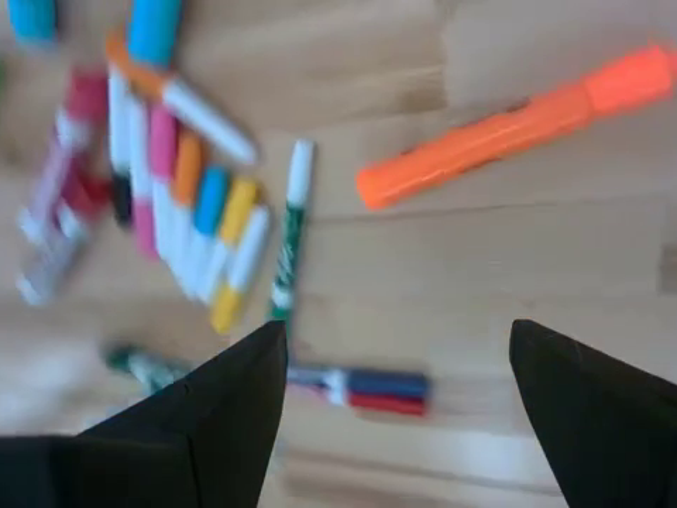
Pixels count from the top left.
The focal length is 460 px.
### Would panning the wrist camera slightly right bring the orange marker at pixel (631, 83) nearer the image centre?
Yes.

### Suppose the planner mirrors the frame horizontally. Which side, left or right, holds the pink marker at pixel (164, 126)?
Right.

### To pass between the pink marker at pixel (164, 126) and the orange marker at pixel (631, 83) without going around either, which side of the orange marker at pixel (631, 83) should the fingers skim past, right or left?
Left.

